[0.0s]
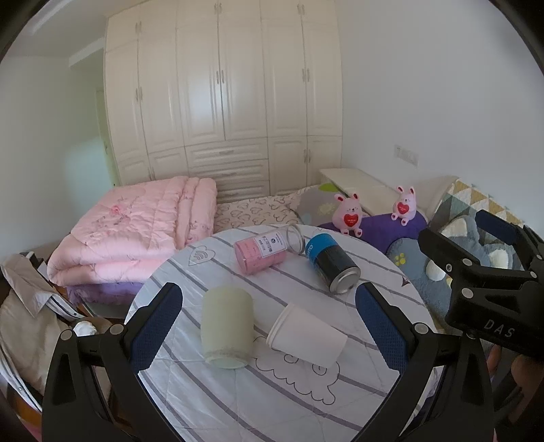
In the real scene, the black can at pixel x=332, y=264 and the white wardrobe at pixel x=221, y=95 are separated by 182.3cm, point to point.
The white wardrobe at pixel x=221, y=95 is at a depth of 159.5cm.
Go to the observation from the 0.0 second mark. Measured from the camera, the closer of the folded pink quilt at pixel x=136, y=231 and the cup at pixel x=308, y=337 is the cup.
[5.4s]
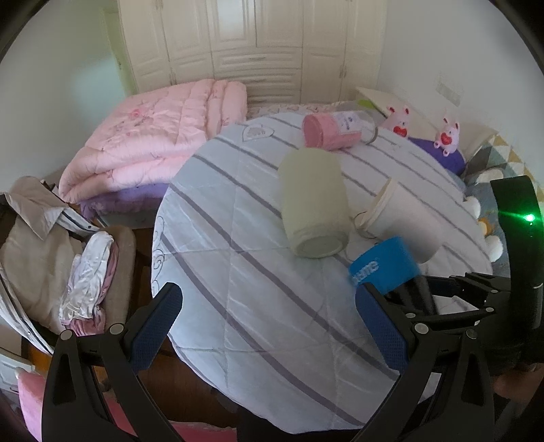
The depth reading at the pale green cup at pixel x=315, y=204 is 19.0cm.
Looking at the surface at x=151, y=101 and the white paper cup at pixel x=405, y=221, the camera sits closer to the white paper cup at pixel x=405, y=221.
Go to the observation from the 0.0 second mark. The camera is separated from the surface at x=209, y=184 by 151.0cm.
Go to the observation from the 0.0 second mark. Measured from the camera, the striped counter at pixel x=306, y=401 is 18.8cm away.
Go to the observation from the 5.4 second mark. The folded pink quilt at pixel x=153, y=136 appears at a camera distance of 69.4cm.
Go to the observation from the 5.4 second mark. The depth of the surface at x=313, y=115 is 29.3cm.
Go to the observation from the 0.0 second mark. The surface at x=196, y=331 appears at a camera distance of 28.8cm.
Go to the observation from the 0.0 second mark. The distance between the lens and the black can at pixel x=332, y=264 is 34.1cm.
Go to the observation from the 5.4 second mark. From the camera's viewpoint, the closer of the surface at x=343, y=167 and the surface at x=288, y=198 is the surface at x=288, y=198.
